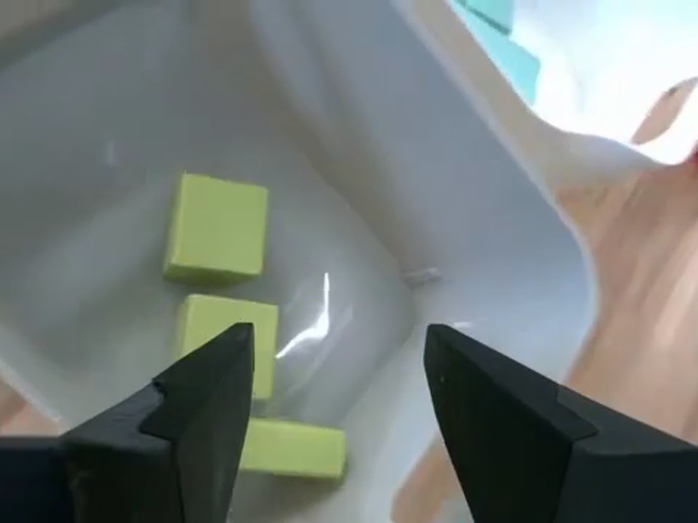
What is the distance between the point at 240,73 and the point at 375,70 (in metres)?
0.065

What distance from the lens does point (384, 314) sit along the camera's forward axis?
210mm

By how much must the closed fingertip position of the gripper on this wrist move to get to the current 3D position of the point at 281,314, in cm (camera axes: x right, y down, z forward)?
(-2.7, 0.1, 7.7)

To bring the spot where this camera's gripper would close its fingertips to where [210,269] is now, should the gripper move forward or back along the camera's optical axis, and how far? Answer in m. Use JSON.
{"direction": "forward", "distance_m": 0.040}

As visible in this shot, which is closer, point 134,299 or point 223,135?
point 134,299

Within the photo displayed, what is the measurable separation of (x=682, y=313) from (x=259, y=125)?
288 millimetres

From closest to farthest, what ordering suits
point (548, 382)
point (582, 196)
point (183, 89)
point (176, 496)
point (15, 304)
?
1. point (176, 496)
2. point (548, 382)
3. point (15, 304)
4. point (183, 89)
5. point (582, 196)

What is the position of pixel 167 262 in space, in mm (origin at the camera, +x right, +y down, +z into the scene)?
(-61, 0, 154)

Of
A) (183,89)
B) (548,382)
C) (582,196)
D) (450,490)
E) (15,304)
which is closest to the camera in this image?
(548,382)

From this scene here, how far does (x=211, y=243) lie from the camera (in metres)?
0.151

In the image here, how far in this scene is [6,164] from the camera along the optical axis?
14.8 centimetres

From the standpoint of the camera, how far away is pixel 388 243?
21.5 cm

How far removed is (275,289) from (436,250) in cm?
6.8

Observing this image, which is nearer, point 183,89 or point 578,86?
point 183,89

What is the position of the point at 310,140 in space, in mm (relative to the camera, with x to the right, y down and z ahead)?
(-17, -53, 206)

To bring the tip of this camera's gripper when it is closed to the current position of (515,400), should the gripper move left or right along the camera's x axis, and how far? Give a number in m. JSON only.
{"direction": "right", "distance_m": 0.026}

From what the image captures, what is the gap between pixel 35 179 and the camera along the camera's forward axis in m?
0.152

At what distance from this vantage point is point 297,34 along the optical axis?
18.1 centimetres

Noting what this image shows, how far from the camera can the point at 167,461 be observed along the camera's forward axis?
5.0 centimetres

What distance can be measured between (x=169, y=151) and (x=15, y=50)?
0.193ft

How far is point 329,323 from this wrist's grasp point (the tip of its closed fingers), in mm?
87

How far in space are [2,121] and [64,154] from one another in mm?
22

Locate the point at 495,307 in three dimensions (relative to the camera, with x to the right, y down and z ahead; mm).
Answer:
(52, 17, 175)

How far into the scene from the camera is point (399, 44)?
0.155m

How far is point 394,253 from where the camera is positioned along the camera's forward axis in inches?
8.55

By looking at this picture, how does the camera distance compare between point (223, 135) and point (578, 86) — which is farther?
point (578, 86)

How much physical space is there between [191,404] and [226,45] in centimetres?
17.4
